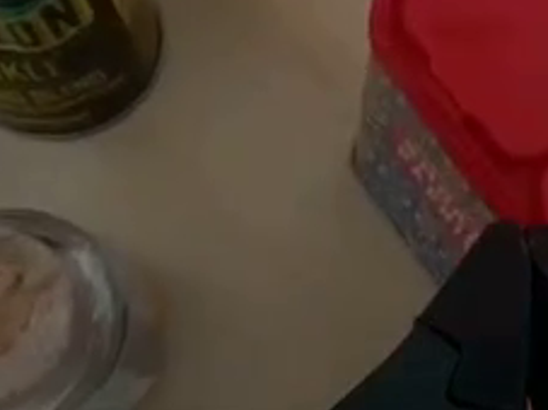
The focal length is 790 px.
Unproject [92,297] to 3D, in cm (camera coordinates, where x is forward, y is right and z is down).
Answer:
(14.0, -2.9, 1.5)

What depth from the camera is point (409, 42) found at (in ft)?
0.387

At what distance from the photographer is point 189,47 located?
0.205 metres

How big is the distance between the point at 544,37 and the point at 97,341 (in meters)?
0.088

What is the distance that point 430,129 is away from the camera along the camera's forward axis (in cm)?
12.1

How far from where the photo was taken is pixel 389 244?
0.190m

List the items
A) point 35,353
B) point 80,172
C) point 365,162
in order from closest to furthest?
point 35,353 → point 365,162 → point 80,172

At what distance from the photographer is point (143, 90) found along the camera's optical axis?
0.200m

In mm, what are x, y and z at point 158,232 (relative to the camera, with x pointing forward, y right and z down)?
(194, -26, 6)

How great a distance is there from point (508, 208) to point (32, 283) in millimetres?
75

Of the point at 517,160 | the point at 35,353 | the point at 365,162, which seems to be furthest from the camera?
the point at 365,162

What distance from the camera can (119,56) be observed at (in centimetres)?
17.8

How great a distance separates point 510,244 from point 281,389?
0.333 feet

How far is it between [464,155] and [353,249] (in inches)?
3.06

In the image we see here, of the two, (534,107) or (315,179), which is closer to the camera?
(534,107)

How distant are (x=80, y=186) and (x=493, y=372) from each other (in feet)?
0.487

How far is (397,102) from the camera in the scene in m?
0.129

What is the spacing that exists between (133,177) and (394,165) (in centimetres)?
7.0

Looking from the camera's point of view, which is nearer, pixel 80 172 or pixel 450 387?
pixel 450 387

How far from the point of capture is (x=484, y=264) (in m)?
0.088

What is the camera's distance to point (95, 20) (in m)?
0.160

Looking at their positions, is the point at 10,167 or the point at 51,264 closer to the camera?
the point at 51,264

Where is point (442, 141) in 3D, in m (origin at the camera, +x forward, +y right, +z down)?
(0.120, 0.026, -0.010)
